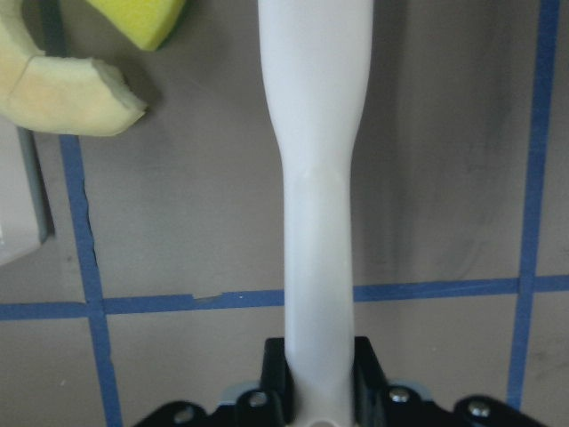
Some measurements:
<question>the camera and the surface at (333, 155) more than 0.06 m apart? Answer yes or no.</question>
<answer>yes</answer>
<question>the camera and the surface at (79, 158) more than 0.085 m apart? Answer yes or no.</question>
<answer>yes</answer>
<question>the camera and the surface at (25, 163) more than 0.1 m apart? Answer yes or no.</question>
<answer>yes</answer>
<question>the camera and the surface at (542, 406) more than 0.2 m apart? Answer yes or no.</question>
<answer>yes</answer>
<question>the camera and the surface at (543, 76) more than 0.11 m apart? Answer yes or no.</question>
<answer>yes</answer>
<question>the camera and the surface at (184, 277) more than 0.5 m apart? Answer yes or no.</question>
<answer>no</answer>
